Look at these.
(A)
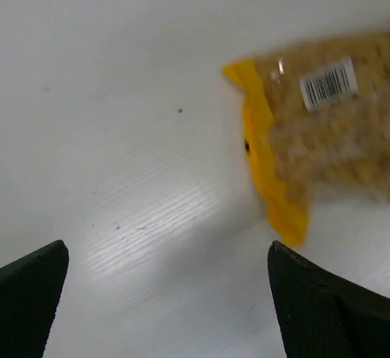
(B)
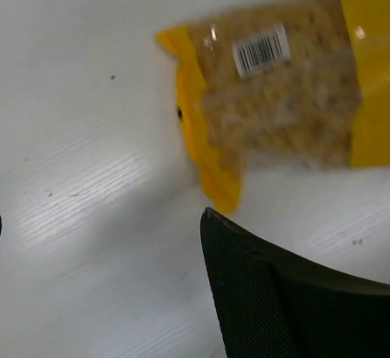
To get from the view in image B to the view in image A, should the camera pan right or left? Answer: left
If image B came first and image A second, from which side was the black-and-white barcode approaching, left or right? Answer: left
